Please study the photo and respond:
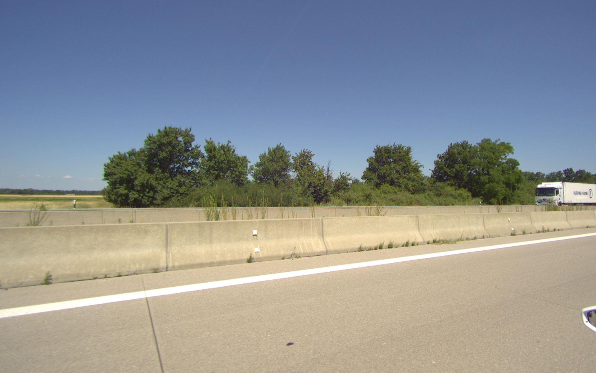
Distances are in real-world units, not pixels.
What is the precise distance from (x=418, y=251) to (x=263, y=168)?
3484 cm

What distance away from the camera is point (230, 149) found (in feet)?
124

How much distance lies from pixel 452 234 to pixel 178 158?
2812 cm

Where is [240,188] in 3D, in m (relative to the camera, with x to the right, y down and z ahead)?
(-6.41, 0.01, 32.96)

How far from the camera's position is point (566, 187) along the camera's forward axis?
4467 cm

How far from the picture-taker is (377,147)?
174ft

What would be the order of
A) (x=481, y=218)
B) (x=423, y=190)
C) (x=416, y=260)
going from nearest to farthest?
(x=416, y=260) → (x=481, y=218) → (x=423, y=190)

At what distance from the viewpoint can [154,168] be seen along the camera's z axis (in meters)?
30.6

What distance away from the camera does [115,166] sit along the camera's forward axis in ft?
97.4

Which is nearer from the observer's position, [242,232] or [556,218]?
[242,232]

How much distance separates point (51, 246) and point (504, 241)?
11.1m

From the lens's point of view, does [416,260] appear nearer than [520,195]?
Yes

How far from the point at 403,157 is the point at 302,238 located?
155 feet

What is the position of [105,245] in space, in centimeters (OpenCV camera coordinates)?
(-330, 93, 518)

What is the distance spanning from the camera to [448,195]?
168 feet

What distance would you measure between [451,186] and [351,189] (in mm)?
22882

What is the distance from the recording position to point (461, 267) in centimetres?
611

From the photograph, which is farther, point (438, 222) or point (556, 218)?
point (556, 218)

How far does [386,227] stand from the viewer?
8.58m

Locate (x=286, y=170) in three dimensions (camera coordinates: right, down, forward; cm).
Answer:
(-188, -233, 4137)

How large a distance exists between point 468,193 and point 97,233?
58731 millimetres

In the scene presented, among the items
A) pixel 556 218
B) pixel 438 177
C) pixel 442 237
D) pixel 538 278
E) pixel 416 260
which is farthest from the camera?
pixel 438 177

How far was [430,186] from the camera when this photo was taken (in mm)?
53496
